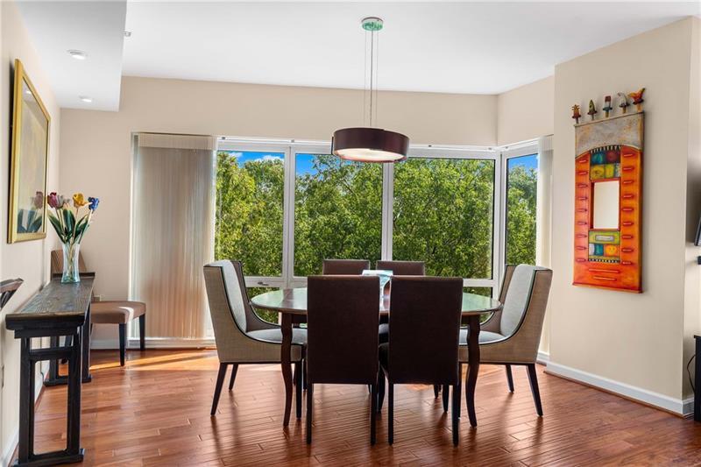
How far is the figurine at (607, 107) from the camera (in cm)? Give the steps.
Opposite edges: (606, 95), (608, 116)
True size ~ 17.1 cm
Size in pixels = sqrt((608 - 606)**2 + (116 - 95)**2) = 21 px
Focal length ~ 470 px
Depth = focal length * true size / size in pixels = 470 * 17.1 / 21 = 382.7 cm
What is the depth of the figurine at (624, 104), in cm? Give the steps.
Opposite edges: (622, 92), (625, 113)
True size ~ 16.7 cm
Size in pixels = sqrt((625 - 622)**2 + (113 - 92)**2) = 21 px
Depth = focal length * true size / size in pixels = 470 * 16.7 / 21 = 373.8 cm
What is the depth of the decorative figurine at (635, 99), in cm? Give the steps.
Opposite edges: (642, 87), (639, 112)
True size ~ 19.1 cm
Size in pixels = sqrt((642 - 639)**2 + (112 - 87)**2) = 25 px
Depth = focal length * true size / size in pixels = 470 * 19.1 / 25 = 359.1 cm
